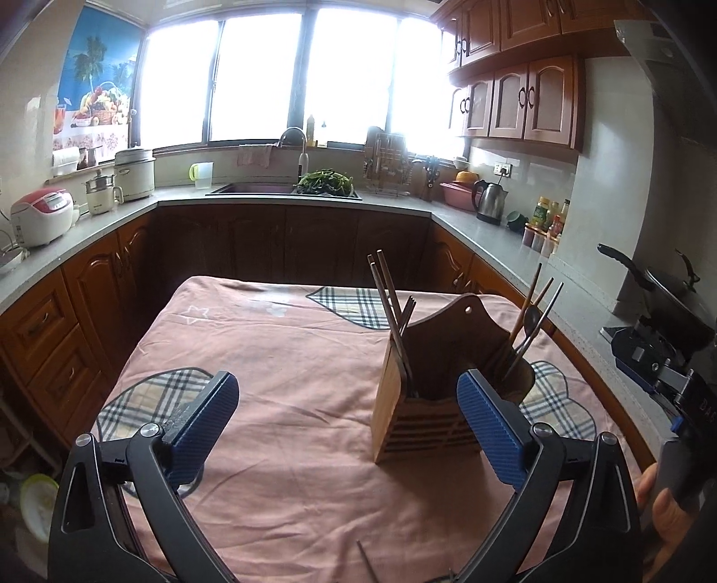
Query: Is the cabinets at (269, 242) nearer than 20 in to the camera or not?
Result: No
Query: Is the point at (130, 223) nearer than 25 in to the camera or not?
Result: No
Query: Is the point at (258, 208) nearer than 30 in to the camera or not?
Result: No
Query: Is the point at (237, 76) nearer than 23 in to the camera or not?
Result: No
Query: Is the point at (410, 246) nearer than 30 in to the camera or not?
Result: No
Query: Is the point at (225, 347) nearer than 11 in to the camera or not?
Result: No
